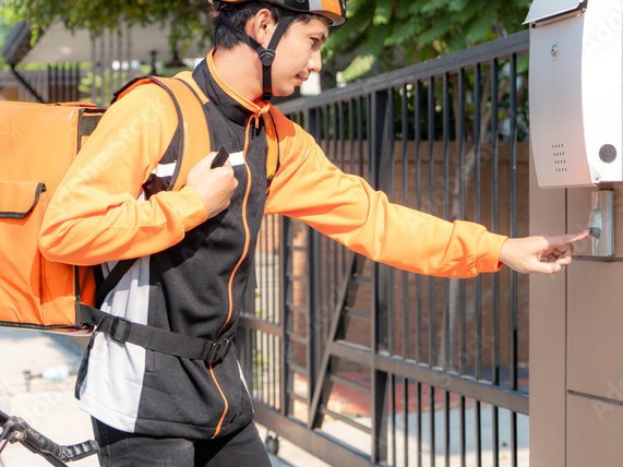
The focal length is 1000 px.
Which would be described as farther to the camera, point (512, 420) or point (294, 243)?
point (294, 243)

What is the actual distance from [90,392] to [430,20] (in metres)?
5.38

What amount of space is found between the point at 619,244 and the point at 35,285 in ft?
4.84

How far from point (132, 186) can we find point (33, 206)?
1.00ft

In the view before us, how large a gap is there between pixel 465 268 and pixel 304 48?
789 mm

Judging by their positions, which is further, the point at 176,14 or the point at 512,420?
the point at 176,14

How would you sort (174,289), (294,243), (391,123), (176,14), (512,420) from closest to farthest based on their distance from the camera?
(174,289)
(512,420)
(391,123)
(294,243)
(176,14)

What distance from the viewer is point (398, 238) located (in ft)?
8.95

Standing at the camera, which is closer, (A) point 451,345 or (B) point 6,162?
(B) point 6,162

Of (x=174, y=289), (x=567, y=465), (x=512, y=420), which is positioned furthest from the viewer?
(x=512, y=420)

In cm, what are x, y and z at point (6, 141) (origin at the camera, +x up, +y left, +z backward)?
(23, 74, -245)

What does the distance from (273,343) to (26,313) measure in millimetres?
4286

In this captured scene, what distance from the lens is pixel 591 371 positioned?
2.73 metres

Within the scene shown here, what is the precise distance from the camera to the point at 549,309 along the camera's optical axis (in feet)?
9.66

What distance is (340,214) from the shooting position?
9.00 feet

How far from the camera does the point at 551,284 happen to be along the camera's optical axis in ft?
9.60

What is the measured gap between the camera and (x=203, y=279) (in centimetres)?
235

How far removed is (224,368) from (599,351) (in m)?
1.02

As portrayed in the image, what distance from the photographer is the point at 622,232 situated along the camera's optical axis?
2573 millimetres

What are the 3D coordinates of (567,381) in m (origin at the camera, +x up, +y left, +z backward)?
(-0.42, -0.73, -2.85)

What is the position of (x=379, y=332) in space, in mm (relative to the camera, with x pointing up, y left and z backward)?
(-514, -353, -5205)

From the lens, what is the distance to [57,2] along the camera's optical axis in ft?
36.5

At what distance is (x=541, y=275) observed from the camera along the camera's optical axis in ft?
9.74
